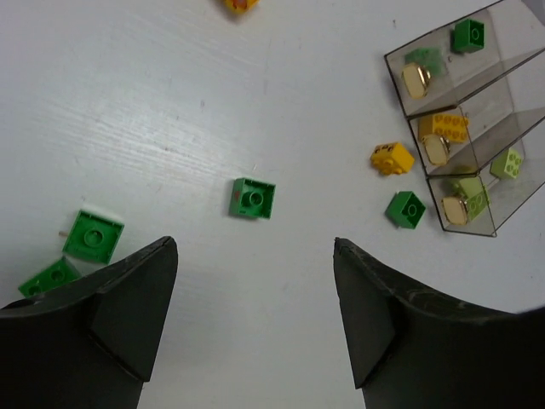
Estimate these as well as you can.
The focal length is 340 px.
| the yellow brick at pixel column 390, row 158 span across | 4 cm |
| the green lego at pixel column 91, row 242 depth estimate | 24 cm |
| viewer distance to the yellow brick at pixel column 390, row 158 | 36 cm |
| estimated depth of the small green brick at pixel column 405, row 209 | 38 cm |
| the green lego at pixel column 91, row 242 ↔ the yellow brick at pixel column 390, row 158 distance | 29 cm |
